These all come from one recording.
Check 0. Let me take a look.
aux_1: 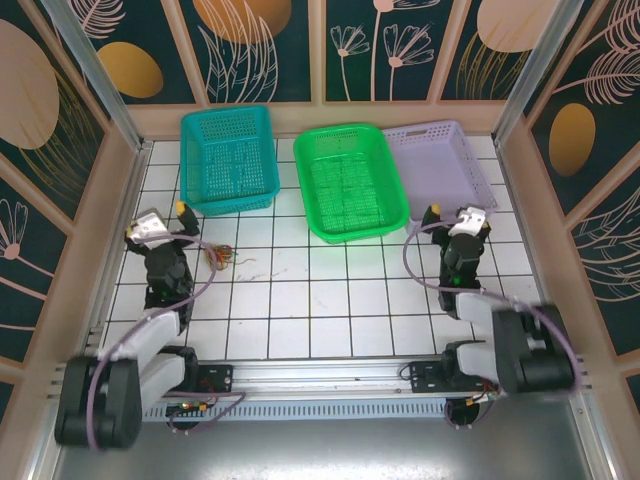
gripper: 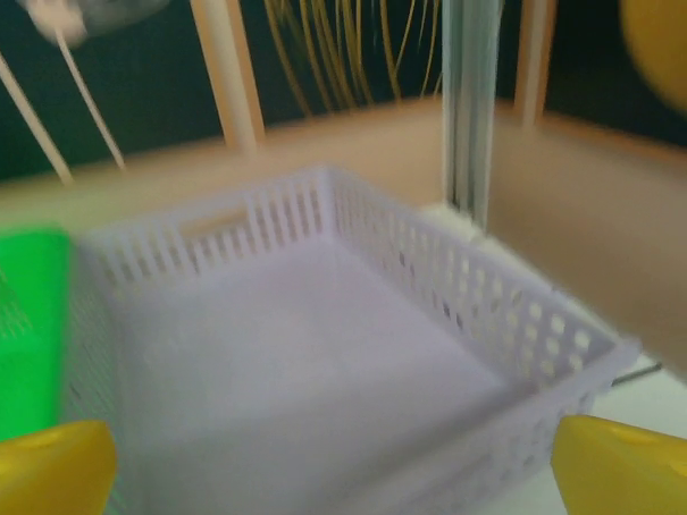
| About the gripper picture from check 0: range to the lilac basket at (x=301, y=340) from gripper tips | 26.3 cm |
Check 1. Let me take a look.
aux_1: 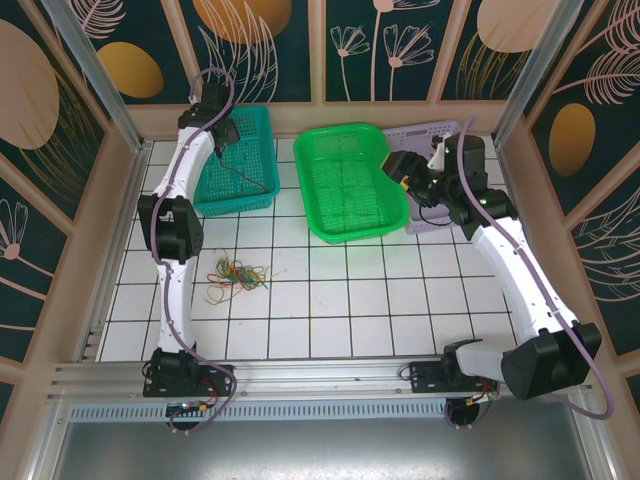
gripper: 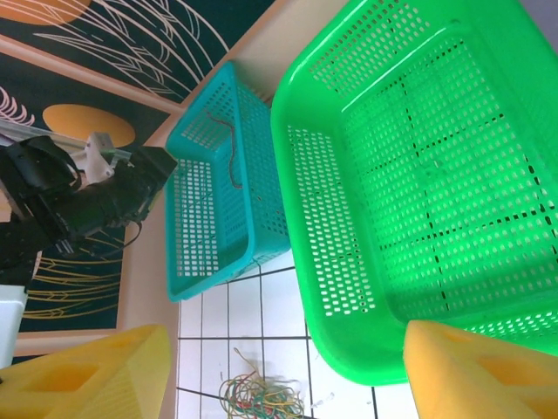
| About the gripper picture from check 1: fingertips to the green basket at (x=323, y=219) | 31.8 cm |
